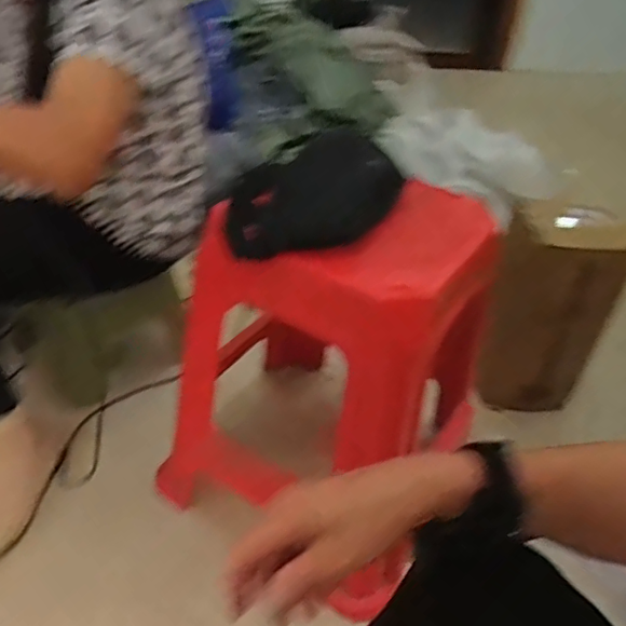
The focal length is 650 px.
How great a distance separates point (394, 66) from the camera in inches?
89.84

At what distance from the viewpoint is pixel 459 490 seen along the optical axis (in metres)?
0.39

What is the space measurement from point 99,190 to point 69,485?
1.464ft

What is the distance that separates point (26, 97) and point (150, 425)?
1.725 ft

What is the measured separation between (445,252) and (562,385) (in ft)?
1.25

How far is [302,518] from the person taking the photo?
0.37m

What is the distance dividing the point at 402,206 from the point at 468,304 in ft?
0.73

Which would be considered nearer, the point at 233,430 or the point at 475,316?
the point at 475,316

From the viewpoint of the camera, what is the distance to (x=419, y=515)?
14.93 inches

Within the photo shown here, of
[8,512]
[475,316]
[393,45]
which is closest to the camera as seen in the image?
[8,512]

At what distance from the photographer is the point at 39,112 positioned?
0.74 metres

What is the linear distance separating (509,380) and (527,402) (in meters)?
0.07

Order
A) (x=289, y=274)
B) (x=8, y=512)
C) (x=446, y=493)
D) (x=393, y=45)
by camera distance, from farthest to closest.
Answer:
(x=393, y=45)
(x=8, y=512)
(x=289, y=274)
(x=446, y=493)

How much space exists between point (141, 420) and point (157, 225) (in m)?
0.31

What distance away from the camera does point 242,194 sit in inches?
29.21

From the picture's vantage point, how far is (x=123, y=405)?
1029 mm

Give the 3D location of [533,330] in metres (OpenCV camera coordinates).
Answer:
(0.351, 0.028, 1.028)

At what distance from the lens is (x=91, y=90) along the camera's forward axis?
2.467 feet

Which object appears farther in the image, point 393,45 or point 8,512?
point 393,45

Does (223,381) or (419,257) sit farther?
(223,381)

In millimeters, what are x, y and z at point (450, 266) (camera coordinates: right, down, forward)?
(204, -70, 959)

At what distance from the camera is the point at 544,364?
3.547 ft

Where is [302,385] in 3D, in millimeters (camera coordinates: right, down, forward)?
(-19, 135, 1201)
